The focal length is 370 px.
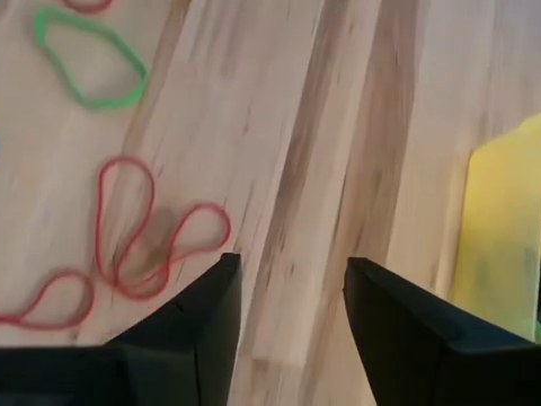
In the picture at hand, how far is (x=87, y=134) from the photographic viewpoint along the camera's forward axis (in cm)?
20.6

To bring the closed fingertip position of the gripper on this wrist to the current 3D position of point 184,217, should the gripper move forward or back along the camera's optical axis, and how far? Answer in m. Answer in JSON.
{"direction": "forward", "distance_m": 0.106}

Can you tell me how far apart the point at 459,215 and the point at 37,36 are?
0.303m

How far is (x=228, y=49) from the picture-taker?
238 mm

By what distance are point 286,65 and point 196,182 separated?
102mm

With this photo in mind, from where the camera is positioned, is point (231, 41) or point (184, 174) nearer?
point (184, 174)

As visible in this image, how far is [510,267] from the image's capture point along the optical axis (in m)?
0.228

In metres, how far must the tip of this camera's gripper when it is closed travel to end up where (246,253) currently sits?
0.118

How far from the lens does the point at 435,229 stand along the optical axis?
0.881 feet

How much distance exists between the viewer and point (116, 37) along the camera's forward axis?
218 millimetres

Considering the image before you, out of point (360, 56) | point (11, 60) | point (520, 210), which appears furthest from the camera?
point (360, 56)

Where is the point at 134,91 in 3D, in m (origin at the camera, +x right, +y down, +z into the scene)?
(-0.081, -0.066, 0.217)

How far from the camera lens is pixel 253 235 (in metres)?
0.227

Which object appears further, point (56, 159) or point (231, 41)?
point (231, 41)

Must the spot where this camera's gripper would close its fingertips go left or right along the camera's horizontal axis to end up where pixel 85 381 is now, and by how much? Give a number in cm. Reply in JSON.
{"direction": "left", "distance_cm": 2.7}

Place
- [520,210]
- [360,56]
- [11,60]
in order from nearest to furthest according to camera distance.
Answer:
[11,60] < [520,210] < [360,56]

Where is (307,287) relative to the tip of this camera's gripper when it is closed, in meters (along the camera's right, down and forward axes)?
(0.014, 0.035, 0.124)

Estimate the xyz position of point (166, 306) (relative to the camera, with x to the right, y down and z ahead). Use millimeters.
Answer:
(-21, 20, 72)

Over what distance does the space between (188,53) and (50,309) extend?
169mm

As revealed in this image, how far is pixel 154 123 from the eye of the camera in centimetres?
21.8

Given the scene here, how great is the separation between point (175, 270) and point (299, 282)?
77 mm

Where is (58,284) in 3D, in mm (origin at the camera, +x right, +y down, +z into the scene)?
(-113, 44, 191)

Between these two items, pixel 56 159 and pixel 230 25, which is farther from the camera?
pixel 230 25

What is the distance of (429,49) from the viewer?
0.289 metres

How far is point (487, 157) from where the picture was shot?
27.0 cm

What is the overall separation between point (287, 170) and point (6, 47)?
176 mm

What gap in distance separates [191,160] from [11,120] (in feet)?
0.323
